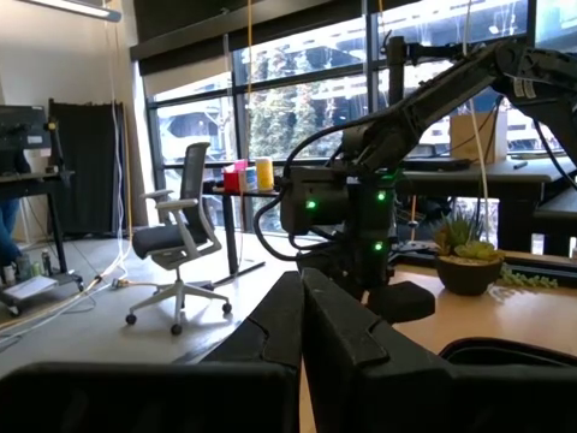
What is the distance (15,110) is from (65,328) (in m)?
1.467

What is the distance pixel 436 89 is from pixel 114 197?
423.6 cm

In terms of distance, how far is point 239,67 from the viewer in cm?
395.4

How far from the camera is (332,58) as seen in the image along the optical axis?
3.518 metres

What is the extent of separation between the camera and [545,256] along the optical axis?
747 mm

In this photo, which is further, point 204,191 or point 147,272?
point 147,272

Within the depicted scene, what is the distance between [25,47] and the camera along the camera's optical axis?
361.6cm

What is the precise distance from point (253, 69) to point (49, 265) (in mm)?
2591

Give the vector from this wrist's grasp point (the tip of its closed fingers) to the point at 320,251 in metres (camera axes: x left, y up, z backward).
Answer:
(-0.032, -0.021, -0.341)

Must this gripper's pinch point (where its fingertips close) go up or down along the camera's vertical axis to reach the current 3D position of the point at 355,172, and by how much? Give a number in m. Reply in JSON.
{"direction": "up", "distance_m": 0.068}

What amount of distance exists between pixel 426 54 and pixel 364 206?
0.872m

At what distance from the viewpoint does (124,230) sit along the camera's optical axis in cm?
428.5

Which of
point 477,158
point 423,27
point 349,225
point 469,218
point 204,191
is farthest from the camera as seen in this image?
point 423,27

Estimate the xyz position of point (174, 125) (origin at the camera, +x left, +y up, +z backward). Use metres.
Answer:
(1.347, 1.072, -4.531)

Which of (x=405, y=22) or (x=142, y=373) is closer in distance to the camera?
(x=142, y=373)

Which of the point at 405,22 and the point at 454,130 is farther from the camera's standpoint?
the point at 405,22

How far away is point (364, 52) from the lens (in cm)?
336.9

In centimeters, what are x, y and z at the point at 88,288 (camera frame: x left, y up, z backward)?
(154.8, -55.3, -289.9)

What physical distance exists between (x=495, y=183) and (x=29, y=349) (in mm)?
2380

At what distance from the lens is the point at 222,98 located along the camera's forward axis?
13.527 feet

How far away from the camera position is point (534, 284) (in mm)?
653

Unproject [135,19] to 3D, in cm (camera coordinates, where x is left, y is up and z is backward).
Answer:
(180.5, 231.1, -446.3)

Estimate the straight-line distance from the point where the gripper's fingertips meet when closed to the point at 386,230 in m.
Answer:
0.352

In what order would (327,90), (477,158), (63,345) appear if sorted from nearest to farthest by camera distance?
(477,158) → (63,345) → (327,90)

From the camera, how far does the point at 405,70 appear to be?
1.136 m

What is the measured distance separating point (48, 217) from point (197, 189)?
166.9 centimetres

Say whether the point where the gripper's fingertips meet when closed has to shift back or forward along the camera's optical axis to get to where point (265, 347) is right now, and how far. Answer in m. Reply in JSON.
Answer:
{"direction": "back", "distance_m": 0.047}
